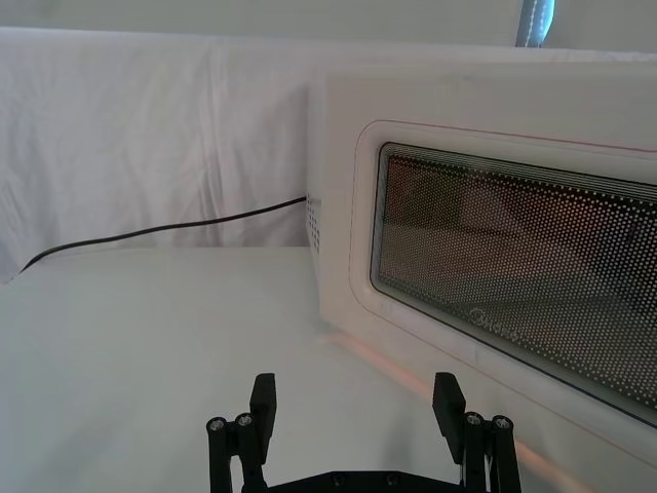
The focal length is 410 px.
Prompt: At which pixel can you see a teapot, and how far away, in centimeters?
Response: teapot not found

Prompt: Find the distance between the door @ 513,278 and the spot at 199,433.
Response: approximately 25.7 cm

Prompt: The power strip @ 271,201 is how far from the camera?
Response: no power strip visible

